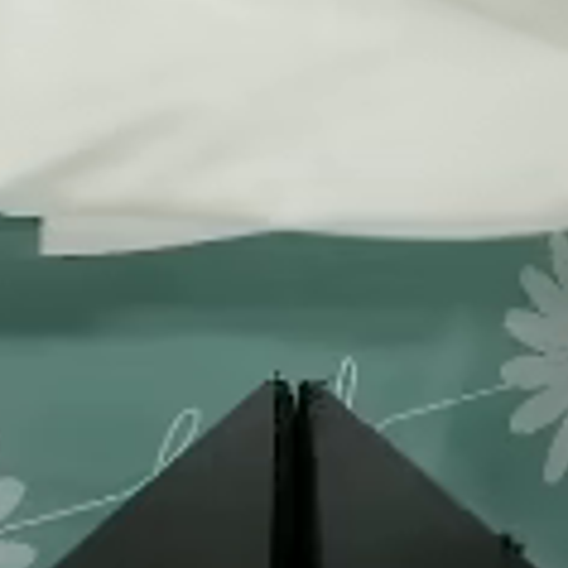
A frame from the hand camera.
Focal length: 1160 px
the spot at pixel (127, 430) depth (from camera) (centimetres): 37.2
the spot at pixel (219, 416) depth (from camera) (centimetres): 38.8
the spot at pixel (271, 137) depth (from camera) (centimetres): 39.6
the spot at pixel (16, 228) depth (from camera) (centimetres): 35.4
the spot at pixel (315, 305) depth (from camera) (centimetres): 40.6
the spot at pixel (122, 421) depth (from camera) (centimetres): 37.1
